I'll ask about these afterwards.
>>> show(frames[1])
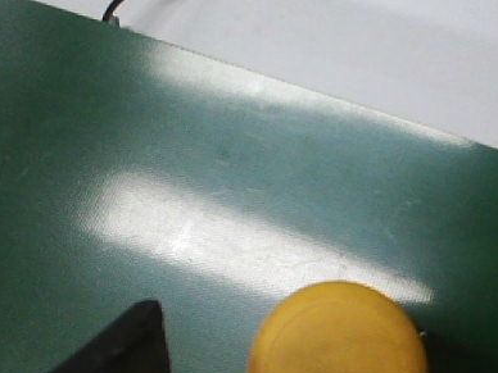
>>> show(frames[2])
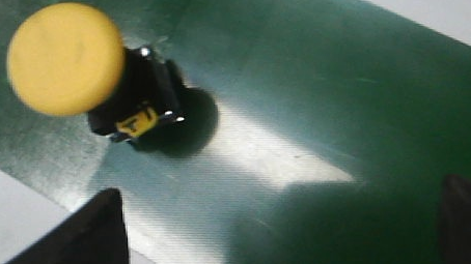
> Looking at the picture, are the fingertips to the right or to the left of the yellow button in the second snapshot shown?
Right
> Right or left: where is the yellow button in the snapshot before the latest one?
Right
